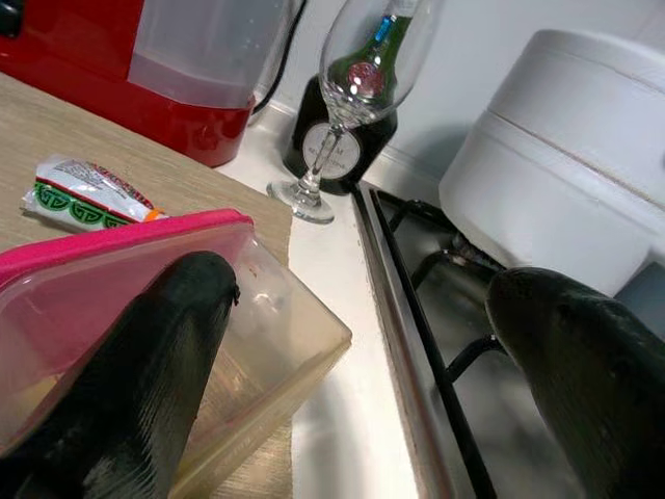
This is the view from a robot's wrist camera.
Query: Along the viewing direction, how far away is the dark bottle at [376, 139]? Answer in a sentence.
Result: The camera sees the dark bottle at [376, 139] at a depth of 41.2 cm.
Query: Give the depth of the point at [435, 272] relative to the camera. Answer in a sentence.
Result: The point at [435, 272] lies at roughly 36.1 cm from the camera.
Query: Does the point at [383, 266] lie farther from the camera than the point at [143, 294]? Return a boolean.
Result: True
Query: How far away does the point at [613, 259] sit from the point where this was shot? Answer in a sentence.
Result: Looking through the camera, the point at [613, 259] is about 31.4 cm away.
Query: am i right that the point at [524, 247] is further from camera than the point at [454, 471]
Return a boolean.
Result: True
